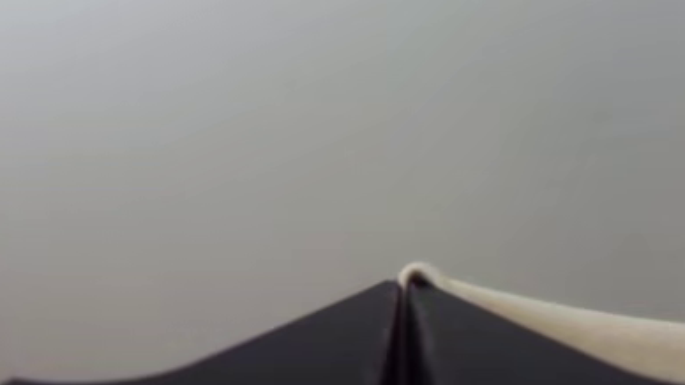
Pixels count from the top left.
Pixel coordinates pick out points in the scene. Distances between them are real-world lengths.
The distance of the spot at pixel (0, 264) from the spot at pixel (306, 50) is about 43 cm.
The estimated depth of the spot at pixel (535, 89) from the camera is 57 cm.
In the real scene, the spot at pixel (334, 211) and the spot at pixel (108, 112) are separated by 27 cm, point to point.
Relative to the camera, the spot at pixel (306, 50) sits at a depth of 59 cm.
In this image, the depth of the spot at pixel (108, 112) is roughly 62 cm.
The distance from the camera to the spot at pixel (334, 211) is 59 cm.
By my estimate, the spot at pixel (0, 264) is 63 cm from the camera.
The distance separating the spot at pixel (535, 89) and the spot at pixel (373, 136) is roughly 17 cm.
